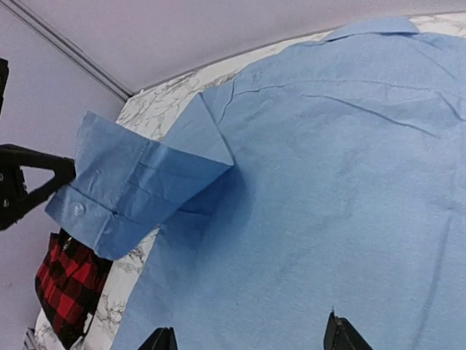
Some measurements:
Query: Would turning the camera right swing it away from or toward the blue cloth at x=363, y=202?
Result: toward
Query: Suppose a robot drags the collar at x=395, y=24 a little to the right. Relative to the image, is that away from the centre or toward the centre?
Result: away from the centre
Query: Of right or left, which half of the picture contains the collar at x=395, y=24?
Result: right
